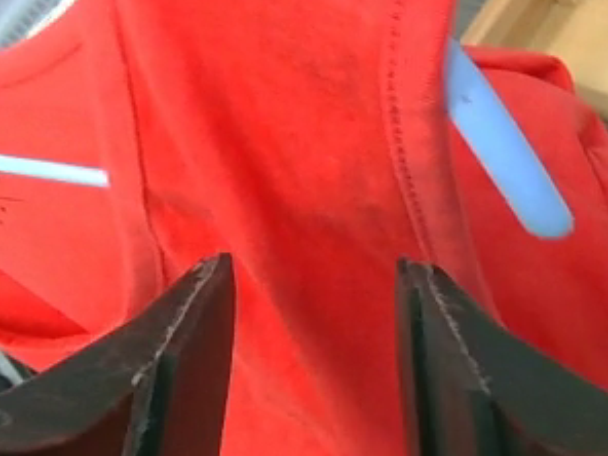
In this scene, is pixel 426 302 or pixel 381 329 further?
pixel 381 329

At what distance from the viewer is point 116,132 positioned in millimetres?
164

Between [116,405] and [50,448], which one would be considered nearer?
[50,448]

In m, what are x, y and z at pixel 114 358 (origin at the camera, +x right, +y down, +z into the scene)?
(-0.022, 0.015, 0.097)

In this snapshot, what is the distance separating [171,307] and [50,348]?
18.8cm

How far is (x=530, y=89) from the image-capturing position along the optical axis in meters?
0.380

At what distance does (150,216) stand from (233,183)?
30mm

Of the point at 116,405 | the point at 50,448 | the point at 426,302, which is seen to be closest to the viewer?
the point at 50,448

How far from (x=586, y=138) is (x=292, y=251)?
0.792ft

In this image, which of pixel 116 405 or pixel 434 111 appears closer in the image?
pixel 116 405

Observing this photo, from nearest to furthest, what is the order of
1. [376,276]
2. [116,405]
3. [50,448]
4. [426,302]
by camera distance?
[50,448] < [116,405] < [426,302] < [376,276]

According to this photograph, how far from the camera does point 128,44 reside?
0.147 metres

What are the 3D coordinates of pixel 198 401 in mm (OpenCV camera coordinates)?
(-14, 23, 110)

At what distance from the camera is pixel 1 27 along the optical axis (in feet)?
2.576

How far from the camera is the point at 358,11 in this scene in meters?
0.125

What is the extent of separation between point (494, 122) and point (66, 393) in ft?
0.253

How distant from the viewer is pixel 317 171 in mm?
151

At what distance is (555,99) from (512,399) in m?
0.317

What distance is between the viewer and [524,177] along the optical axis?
0.129 metres

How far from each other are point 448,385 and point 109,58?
9.2 cm

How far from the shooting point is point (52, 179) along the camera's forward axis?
0.247 metres

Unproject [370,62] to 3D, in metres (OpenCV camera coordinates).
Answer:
(0.011, -0.027, 0.129)

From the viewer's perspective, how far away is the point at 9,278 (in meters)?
0.290
